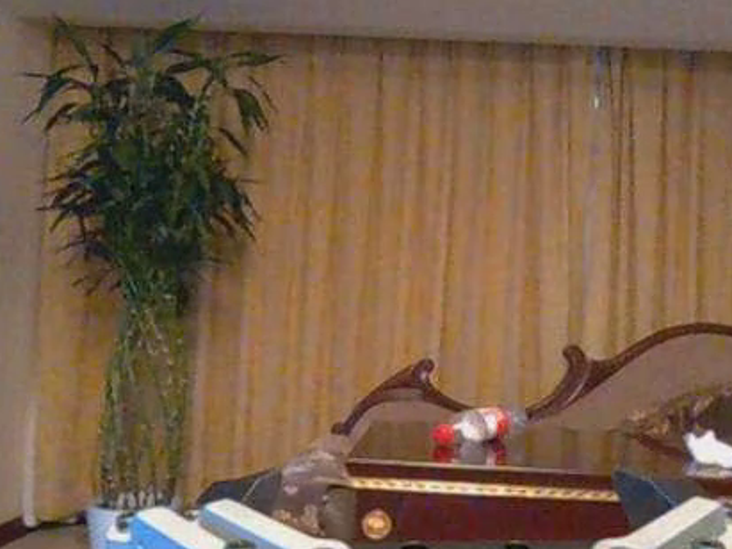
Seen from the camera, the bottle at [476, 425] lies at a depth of 123.0 centimeters.
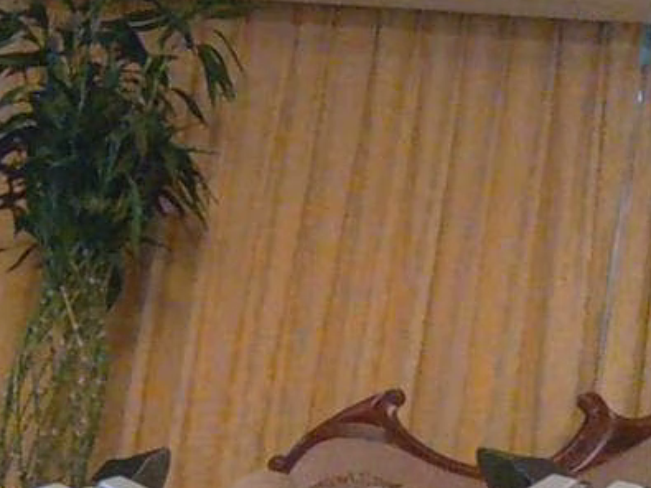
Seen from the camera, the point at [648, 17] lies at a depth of 242.3 centimeters.
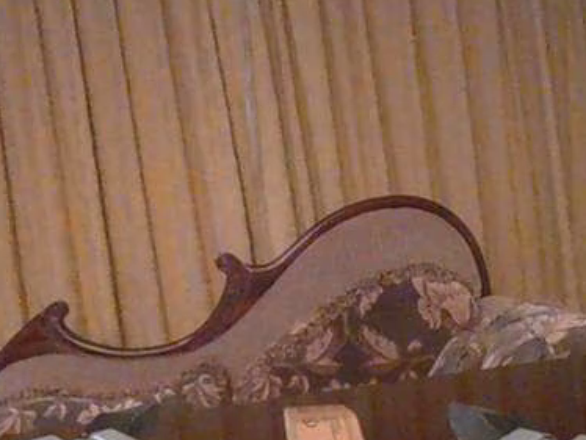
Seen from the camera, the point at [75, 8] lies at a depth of 244.8 centimeters.
